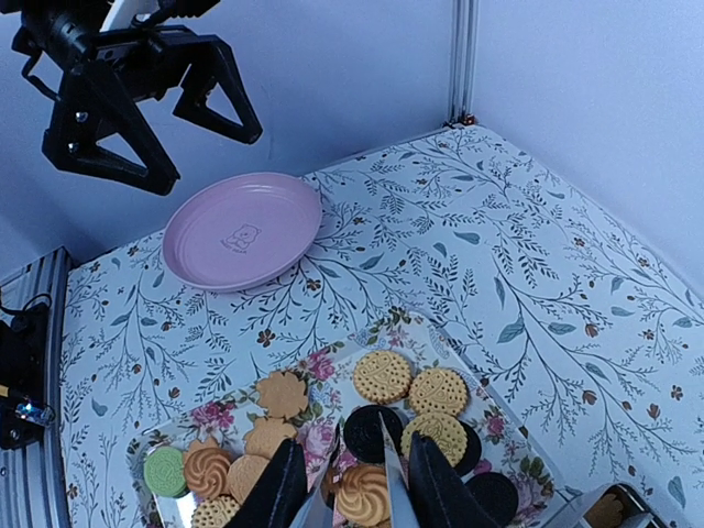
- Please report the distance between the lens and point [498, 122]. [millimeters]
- 588 mm
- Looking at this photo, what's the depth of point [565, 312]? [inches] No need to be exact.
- 13 in
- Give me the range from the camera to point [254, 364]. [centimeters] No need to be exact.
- 33 cm
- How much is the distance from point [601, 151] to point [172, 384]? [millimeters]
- 588 mm
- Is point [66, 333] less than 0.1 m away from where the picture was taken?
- no
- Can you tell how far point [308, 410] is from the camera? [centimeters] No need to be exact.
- 29 cm
